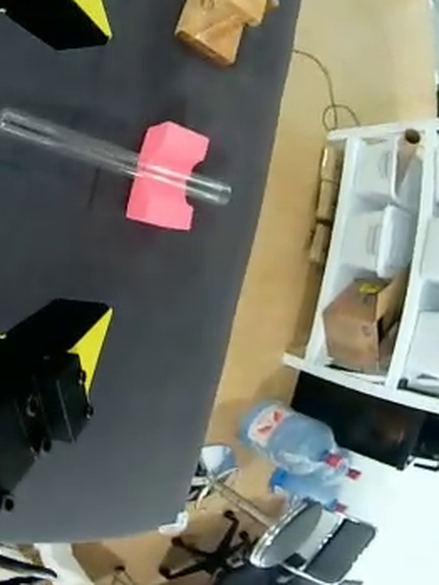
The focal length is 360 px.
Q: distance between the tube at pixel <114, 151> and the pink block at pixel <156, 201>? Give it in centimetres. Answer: Around 6.0 centimeters
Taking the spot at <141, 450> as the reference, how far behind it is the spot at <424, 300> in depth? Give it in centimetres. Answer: Around 91.5 centimeters
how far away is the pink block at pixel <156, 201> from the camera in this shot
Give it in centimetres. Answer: Around 26.0 centimeters
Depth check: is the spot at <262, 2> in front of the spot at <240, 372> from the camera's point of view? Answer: Yep
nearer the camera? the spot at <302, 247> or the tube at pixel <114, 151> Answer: The tube at pixel <114, 151>
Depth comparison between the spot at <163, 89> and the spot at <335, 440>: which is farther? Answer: The spot at <335, 440>
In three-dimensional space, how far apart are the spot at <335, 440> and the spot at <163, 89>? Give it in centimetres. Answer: Around 172.4 centimeters
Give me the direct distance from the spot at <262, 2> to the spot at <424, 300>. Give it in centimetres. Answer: Around 135.6 centimeters
